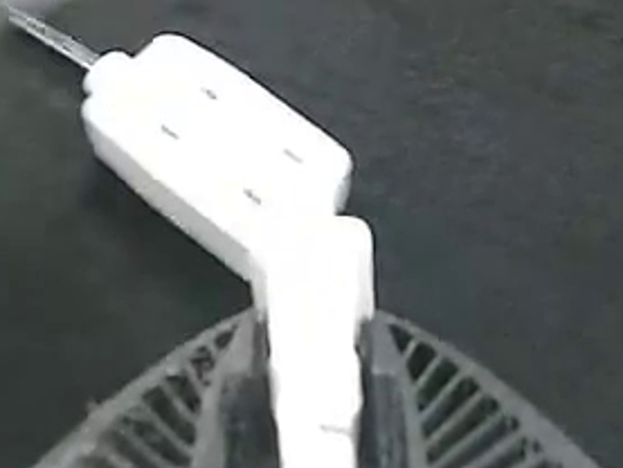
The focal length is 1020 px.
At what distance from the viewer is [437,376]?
0.11 m

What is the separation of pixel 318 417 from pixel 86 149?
0.401 feet

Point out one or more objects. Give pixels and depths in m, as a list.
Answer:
- socket [214, 138]: 0.200 m
- plug [315, 419]: 0.115 m

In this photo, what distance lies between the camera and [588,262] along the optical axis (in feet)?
0.72

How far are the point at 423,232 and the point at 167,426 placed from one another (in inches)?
4.94

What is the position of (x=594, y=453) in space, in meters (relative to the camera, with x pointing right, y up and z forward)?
(0.057, -0.044, 0.205)

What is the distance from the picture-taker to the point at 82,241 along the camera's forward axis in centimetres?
21.3

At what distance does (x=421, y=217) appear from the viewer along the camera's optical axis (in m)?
0.22

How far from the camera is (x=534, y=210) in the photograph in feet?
0.73

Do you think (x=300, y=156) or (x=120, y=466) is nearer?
(x=120, y=466)

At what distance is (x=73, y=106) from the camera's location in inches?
8.81

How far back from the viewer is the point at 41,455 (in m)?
0.20

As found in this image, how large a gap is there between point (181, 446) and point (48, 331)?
114 millimetres

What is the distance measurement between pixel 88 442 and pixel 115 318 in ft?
0.37

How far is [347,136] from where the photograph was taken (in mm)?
227

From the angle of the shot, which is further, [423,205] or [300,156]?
[423,205]

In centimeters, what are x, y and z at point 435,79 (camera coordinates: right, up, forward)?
(2.9, 3.6, 23.4)

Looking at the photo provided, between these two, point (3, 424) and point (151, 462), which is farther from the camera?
point (3, 424)
